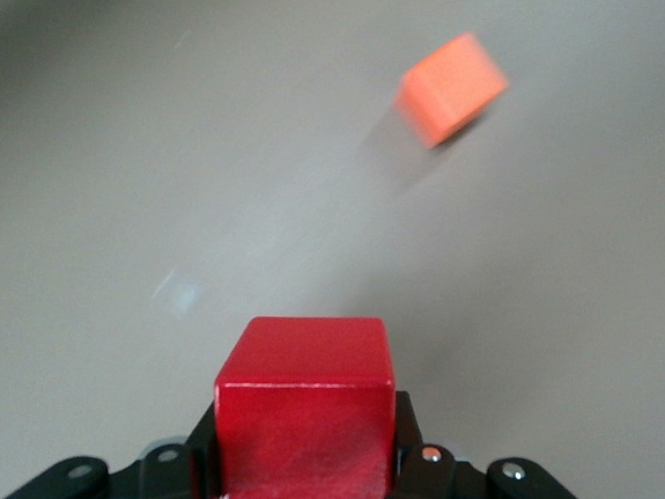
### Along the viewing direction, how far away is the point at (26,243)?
13.3 in

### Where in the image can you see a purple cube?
The camera can't see the purple cube from here.

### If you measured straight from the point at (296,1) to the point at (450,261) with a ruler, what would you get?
9.4 in

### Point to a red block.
(304,413)

